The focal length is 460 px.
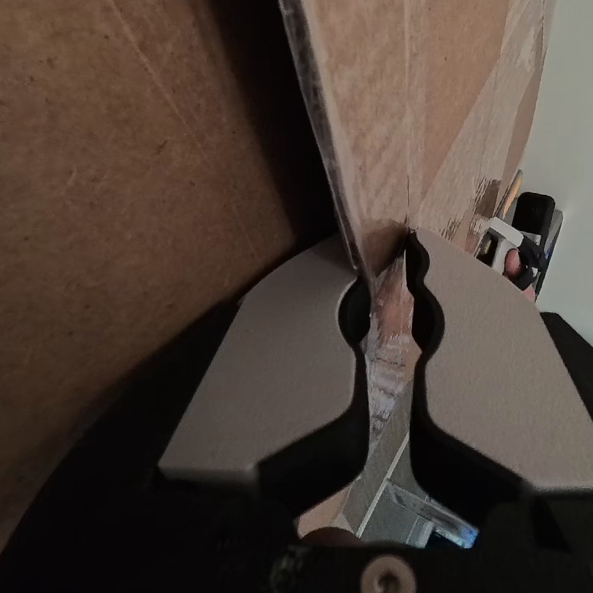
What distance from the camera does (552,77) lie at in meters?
0.97

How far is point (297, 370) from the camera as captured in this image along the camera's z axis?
0.08m

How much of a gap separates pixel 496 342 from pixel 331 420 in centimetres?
3.4

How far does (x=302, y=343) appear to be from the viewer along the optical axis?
0.283ft

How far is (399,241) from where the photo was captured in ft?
0.40

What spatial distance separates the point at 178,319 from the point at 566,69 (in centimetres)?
118.5

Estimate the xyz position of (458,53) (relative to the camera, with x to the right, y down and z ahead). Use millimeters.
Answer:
(45, -68, 119)

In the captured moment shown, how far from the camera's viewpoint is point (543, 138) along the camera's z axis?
43.00 inches

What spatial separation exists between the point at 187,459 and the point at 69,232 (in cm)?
3.5

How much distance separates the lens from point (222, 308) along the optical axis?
0.320ft

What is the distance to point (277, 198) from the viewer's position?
102mm

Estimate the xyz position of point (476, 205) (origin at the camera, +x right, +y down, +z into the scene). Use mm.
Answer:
(102, -52, 243)

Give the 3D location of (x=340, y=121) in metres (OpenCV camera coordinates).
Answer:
(0.008, -0.029, 0.074)

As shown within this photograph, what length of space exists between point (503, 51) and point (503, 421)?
0.526ft

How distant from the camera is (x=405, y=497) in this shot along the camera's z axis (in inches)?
109.63

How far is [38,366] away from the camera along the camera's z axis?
0.239 ft
